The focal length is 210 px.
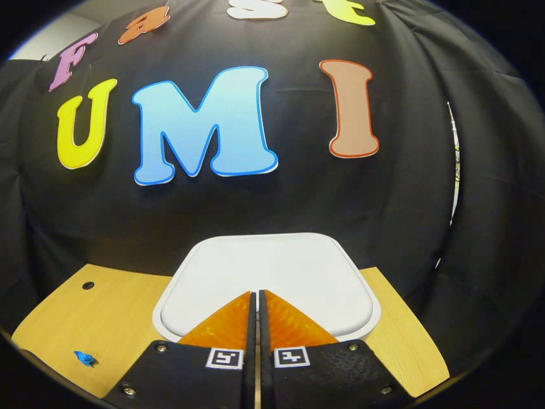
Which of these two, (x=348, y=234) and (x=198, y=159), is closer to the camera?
(x=198, y=159)

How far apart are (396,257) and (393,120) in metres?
0.46

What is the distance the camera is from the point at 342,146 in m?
0.46

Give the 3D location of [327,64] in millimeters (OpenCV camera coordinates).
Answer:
(147, -396, 388)

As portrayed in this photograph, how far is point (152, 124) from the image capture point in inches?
15.75

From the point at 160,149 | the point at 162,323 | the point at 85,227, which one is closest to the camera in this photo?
the point at 162,323

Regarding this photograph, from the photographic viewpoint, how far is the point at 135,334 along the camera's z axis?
313mm

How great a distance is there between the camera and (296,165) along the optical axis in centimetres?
46.0

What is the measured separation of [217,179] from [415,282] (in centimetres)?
74.5

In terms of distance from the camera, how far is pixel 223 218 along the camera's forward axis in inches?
19.28

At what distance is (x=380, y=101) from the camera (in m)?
0.43

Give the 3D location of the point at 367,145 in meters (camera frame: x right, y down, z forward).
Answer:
(0.242, -0.167, 0.460)

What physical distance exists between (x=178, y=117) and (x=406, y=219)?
2.243ft

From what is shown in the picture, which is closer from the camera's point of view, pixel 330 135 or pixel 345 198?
pixel 330 135

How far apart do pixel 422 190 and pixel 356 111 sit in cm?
31.7

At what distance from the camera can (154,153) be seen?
1.384ft

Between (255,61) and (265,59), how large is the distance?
0.083ft

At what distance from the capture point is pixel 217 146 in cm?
42.6

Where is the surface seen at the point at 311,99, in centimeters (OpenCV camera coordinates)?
(9.6, -27.6, 41.5)

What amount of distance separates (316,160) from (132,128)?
0.47 metres

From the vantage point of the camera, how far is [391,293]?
448 millimetres

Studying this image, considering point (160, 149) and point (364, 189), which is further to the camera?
point (364, 189)

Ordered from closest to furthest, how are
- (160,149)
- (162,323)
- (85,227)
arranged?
(162,323) → (160,149) → (85,227)
